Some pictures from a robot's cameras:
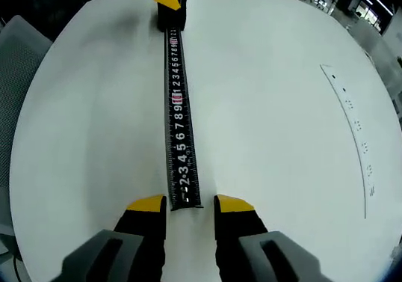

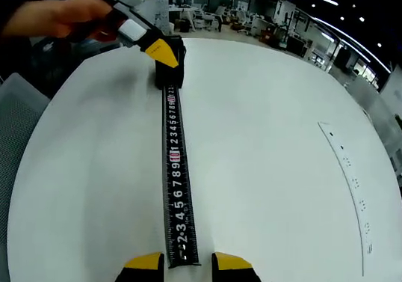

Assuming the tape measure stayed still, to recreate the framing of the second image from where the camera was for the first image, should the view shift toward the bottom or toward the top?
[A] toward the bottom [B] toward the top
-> [B] toward the top
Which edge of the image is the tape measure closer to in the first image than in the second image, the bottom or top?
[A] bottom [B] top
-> [B] top
